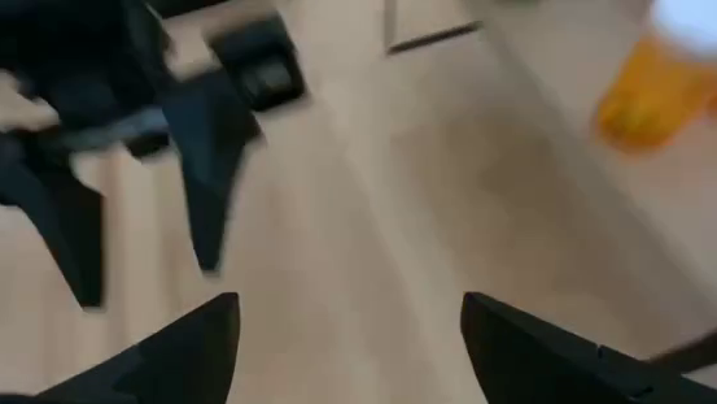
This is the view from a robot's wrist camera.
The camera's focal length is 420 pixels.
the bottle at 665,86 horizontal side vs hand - right
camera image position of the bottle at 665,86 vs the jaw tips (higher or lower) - higher
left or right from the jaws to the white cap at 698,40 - right
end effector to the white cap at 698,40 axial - 3.2 in
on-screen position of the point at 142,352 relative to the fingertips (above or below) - below
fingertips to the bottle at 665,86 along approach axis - 3.9 in
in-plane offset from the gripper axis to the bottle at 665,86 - right by 5.8 in, then up by 2.1 in
